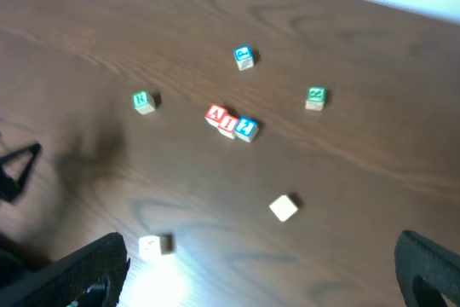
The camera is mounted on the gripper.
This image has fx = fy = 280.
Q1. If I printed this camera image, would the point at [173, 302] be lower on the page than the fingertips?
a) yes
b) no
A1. a)

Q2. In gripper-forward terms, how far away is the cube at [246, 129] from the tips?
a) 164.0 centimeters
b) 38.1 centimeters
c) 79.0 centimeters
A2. b)

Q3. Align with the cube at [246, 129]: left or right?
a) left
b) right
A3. a)

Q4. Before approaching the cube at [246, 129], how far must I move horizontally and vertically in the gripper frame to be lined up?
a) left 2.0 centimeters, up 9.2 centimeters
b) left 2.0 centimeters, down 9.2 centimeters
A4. b)

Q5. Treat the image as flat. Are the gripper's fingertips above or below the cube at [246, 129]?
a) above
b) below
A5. b)

